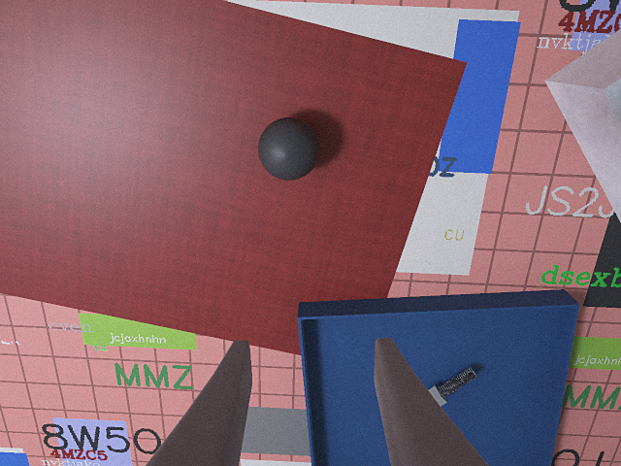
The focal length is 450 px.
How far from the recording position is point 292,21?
0.28 metres

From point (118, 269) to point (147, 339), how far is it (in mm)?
66

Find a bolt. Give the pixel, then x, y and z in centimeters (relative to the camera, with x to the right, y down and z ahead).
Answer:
(451, 385), at (11.5, 12.4, 36.7)

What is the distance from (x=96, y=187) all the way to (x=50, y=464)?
0.29 metres

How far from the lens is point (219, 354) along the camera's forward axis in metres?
0.38

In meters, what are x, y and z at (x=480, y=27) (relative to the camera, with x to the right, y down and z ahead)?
(0.105, -0.127, 0.280)

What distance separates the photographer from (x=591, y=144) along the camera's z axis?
0.29m

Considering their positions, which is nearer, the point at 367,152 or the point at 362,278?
the point at 367,152

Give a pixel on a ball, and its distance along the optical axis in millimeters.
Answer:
(288, 149), 272 millimeters

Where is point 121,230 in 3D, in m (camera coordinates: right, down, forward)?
(-0.141, -0.002, 0.338)

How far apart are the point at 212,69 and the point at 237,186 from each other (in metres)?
0.08

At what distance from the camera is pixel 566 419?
15.55 inches

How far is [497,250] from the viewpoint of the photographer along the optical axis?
0.34m

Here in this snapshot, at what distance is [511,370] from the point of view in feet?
1.22

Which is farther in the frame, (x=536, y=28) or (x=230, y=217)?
(x=230, y=217)

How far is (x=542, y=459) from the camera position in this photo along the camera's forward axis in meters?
0.40

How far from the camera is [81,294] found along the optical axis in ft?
1.18

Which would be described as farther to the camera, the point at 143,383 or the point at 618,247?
the point at 143,383

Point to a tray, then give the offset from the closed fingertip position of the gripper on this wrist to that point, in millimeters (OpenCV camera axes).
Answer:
(438,352), offset (103, 68, 265)

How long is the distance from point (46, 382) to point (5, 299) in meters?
0.08
